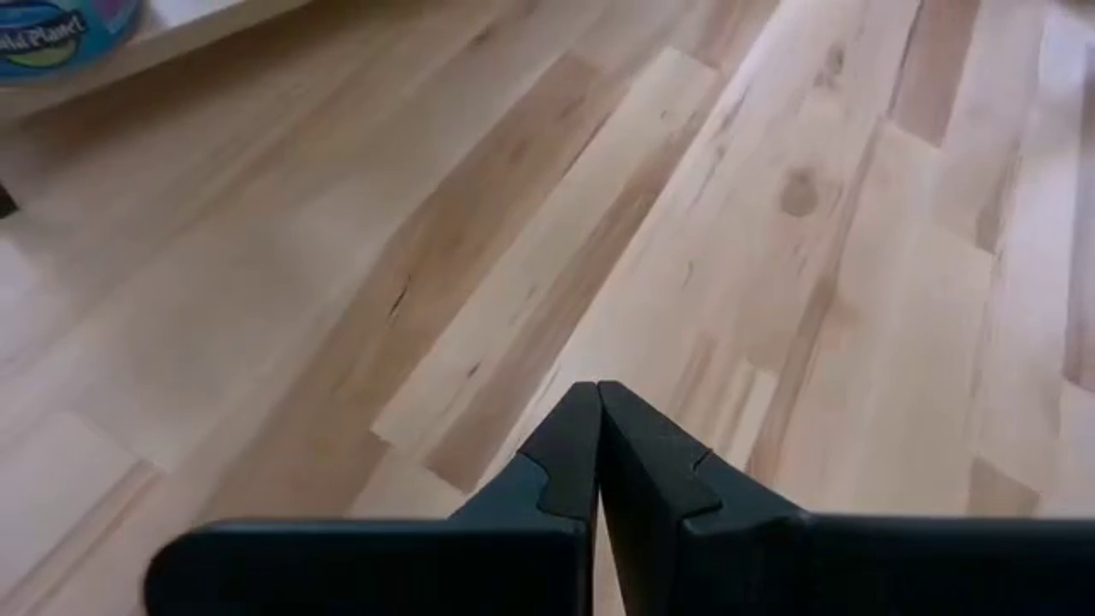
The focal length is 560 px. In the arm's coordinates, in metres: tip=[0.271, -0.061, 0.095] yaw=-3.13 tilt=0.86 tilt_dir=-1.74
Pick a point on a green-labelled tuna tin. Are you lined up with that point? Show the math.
Green-labelled tuna tin: pixel (59, 33)
Going straight down, the gripper lands at: (520, 500)
Gap right in the picture: about -0.172 m
Gap up in the picture: about 0.140 m
Picture right, in the arm's axes = (cos(yaw), sin(yaw)) = (cos(-3.13), sin(-3.13)) = (-1.000, -0.012)
Picture up, in the arm's axes = (-sin(yaw), cos(yaw)) = (0.012, -1.000)
Move = gap right * picture right + gap up * picture up = -0.172 * (-1.000, -0.012) + 0.140 * (0.012, -1.000) = (0.174, -0.138) m
New position = tip + move = (0.271, -0.061) + (0.174, -0.138) = (0.445, -0.199) m
Distance to move = sqrt(0.174^2 + (-0.138)^2) = 0.222 m
Lined up (within 0.02 m)? 0.222 >= 0.02, so no
